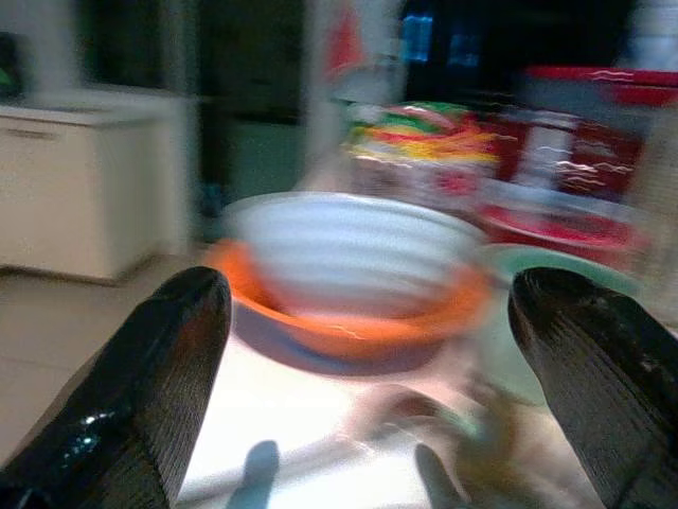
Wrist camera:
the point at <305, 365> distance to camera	28.5 cm
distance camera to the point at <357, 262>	23.8 cm
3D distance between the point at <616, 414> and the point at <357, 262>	17.6 cm
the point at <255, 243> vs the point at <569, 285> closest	The point at <569, 285>
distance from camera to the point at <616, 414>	6.6 cm
